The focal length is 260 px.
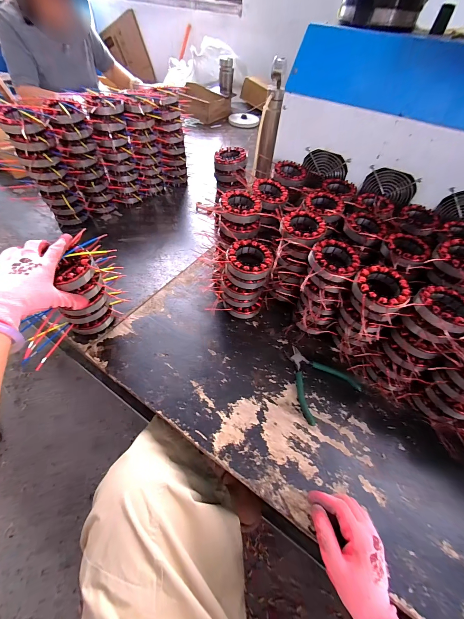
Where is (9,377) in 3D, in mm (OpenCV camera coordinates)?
(-870, 264, 999)

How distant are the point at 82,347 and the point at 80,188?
43.9 centimetres

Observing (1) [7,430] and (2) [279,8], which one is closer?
(1) [7,430]

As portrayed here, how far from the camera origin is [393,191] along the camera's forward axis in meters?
0.600

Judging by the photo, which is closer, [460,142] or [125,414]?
[460,142]

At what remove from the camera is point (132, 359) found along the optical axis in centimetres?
49.0

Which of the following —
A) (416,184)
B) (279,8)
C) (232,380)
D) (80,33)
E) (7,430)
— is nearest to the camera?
(232,380)

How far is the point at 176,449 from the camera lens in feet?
1.565

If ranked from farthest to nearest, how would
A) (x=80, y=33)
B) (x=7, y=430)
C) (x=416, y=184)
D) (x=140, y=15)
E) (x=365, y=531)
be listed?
(x=140, y=15) > (x=80, y=33) > (x=7, y=430) > (x=416, y=184) > (x=365, y=531)

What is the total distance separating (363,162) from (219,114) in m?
0.995

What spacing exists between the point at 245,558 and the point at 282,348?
675mm

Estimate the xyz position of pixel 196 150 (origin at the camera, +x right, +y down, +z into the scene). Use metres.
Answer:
(-0.150, -0.673, 1.084)

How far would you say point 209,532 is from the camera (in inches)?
15.59

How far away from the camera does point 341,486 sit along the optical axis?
39.2cm

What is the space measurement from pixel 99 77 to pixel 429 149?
149.1 centimetres

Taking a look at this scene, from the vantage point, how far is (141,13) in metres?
1.766

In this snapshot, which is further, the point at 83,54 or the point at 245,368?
the point at 83,54

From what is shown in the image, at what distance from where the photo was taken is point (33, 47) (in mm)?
1017

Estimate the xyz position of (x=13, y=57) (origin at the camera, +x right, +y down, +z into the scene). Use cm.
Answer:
(-87.3, -100.4, 101.9)

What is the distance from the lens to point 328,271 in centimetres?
43.8

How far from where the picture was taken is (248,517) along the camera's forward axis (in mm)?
644

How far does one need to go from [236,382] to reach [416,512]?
329mm

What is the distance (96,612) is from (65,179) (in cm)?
79.7
